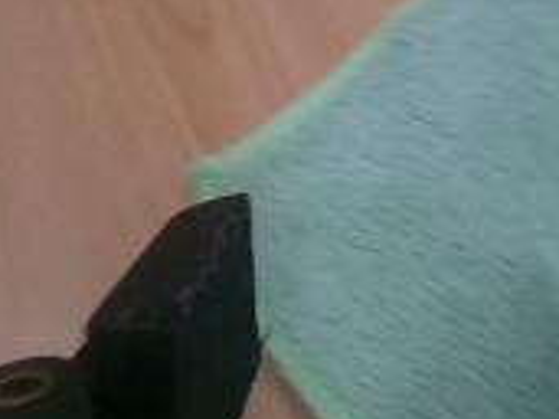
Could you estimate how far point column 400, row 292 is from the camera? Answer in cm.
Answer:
14.3 cm
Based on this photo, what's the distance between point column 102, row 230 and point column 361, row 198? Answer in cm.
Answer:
5.9 cm
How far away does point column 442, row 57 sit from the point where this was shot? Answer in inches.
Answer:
6.6 in
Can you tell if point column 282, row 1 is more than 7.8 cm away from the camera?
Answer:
yes
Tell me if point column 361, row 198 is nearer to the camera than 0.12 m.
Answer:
no
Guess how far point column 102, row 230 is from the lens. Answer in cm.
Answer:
16.9 cm
